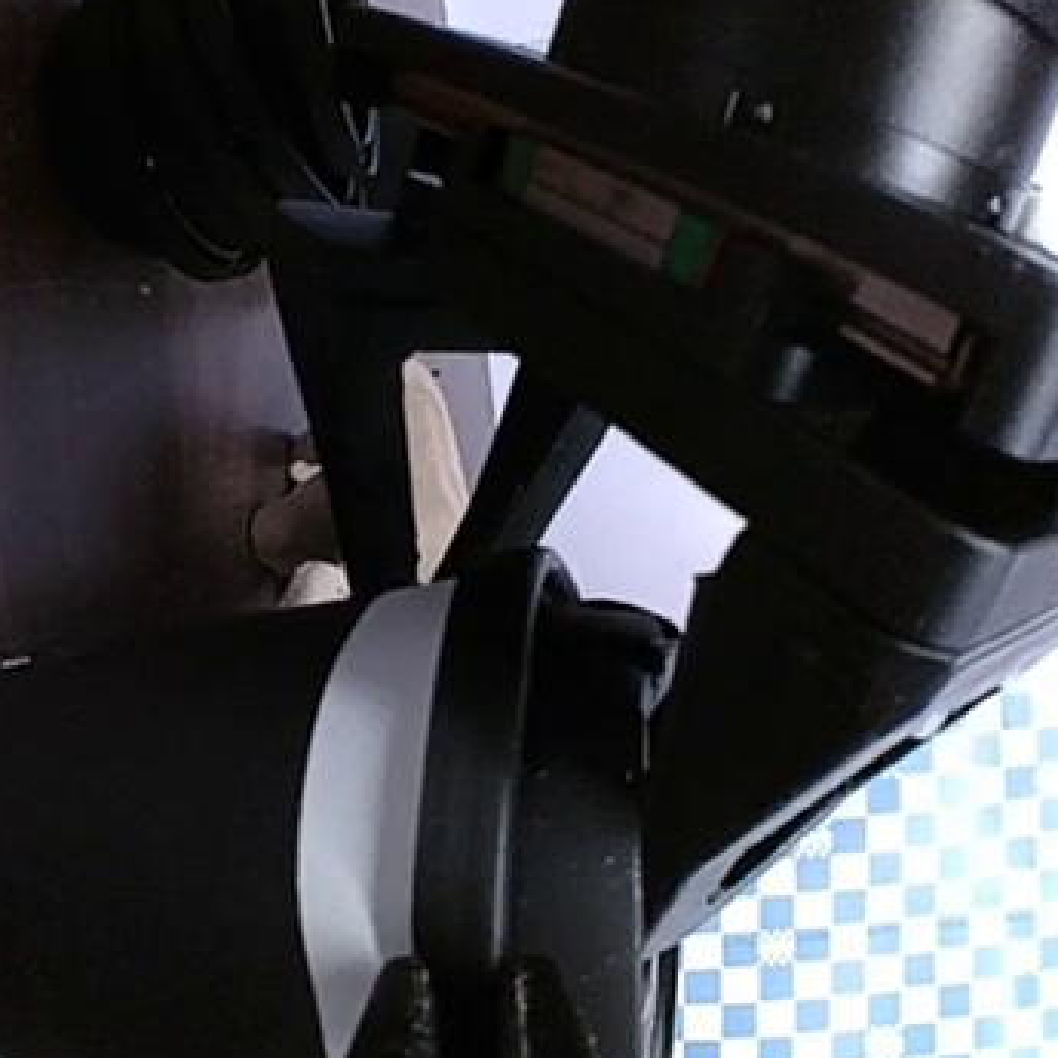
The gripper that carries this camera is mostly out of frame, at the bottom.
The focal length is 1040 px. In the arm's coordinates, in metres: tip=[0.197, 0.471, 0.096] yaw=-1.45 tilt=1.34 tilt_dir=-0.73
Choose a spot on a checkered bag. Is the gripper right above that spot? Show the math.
Checkered bag: pixel (943, 973)
Where the gripper would land: (177, 980)
Offset right in the picture: about 0.250 m
Offset up in the picture: about -0.058 m
Picture right, in the arm's axes = (cos(yaw), sin(yaw)) = (cos(-1.45), sin(-1.45)) = (0.121, -0.993)
Picture up, in the arm's axes = (-sin(yaw), cos(yaw)) = (0.993, 0.121)
Move = offset right * picture right + offset up * picture up = 0.250 * (0.121, -0.993) + (-0.058) * (0.993, 0.121) = (-0.027, -0.255) m
Goal = tip + move = (0.197, 0.471) + (-0.027, -0.255) = (0.170, 0.216) m
Distance to move = sqrt((-0.027)^2 + (-0.255)^2) = 0.256 m
Lined up (within 0.02 m)? 0.256 >= 0.02, so no
